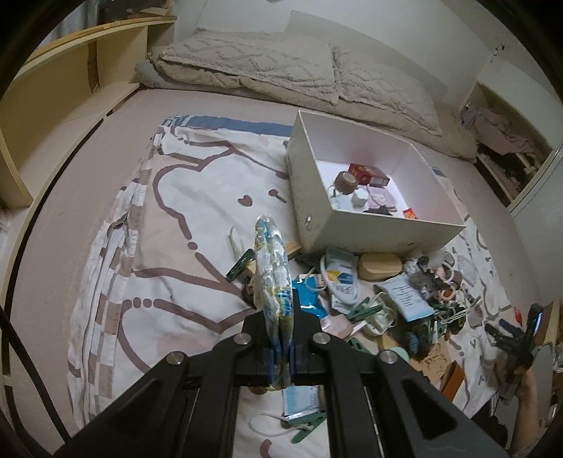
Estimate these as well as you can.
Q: hey which is further back, point 100,191 or point 288,107
A: Point 288,107
Q: I'm checking: point 448,180 further than 100 cm from the camera?
A: No
Q: How far into the scene is point 228,165, counting from the camera, in cm?
A: 38.8 cm
Q: What's the camera's distance to point 252,173, in cm?
A: 39.8 cm
